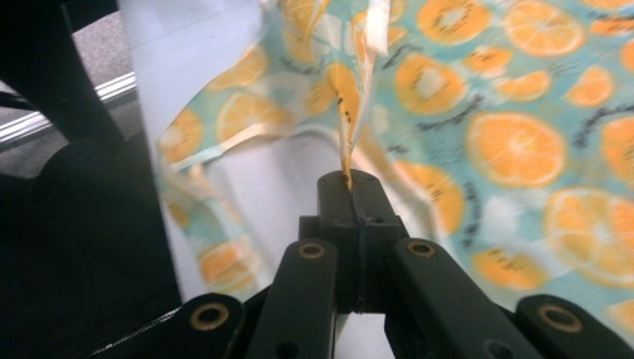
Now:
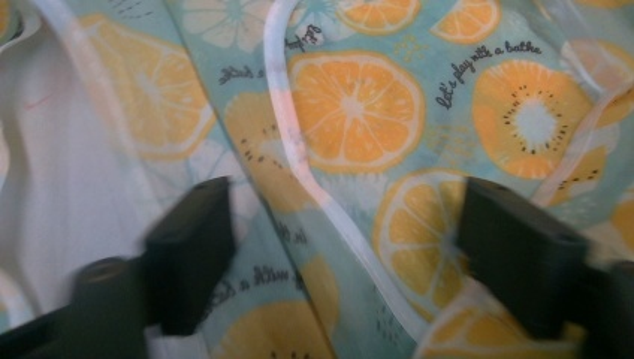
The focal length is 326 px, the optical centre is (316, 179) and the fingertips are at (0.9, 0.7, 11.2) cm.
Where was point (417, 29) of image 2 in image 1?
[553, 96]
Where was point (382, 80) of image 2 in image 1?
[532, 130]
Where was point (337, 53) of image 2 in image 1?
[499, 112]
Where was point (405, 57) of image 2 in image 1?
[547, 115]
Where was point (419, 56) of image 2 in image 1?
[557, 114]
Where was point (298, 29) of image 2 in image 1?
[468, 98]
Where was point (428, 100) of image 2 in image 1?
[568, 143]
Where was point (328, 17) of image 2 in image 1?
[487, 89]
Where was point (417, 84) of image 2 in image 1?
[558, 133]
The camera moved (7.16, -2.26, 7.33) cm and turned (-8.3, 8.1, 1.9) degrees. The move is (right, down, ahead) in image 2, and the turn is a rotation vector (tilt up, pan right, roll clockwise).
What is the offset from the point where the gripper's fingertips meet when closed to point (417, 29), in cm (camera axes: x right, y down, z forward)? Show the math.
In image 1: (553, 96)
Lens distortion: small
Without the rotation = (553, 96) rotated by (8.3, -8.1, -1.9) degrees = (494, 46)
Shift in x = 494 - 417 = 77 px
Pixels from centre = 494 - 316 = 178 px
Depth = (focal length · move right - pixels from centre · move ahead) / shift = (326 · 7.16 - 178 · 7.33) / 77 = (2334.16 - 1304.74) / 77 = 1029.42 / 77 = 13.4 cm
Right of the camera = (x - centre x) · depth / focal length = (417 - 316) · 13.4 / 326 = 4.2 cm
Down from the camera = (y - centre y) · depth / focal length = (29 - 179) · 13.4 / 326 = -6.2 cm
From the fingertips = (right, down, depth) - fingertips = (4.2, -6.2, 13.4) - (0.9, 0.7, 11.2) = (3.3, -6.9, 2.2) cm
Would the fingertips close on that exact spot? no
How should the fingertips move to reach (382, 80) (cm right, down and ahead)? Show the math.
In image 1: (532, 130)
Lens distortion: small
Without the rotation = (532, 130) rotated by (8.3, -8.1, -1.9) degrees = (474, 80)
Shift in x = 474 - 382 = 92 px
Pixels from centre = 474 - 316 = 158 px
Depth = (focal length · move right - pixels from centre · move ahead) / shift = (326 · 7.16 - 158 · 7.33) / 92 = (2334.16 - 1158.14) / 92 = 1176.02 / 92 = 12.8 cm
Right of the camera = (x - centre x) · depth / focal length = (382 - 316) · 12.8 / 326 = 2.6 cm
Down from the camera = (y - centre y) · depth / focal length = (80 - 179) · 12.8 / 326 = -3.9 cm
From the fingertips = (right, down, depth) - fingertips = (2.6, -3.9, 12.8) - (0.9, 0.7, 11.2) = (1.7, -4.6, 1.6) cm
Would the fingertips close on that exact spot? no
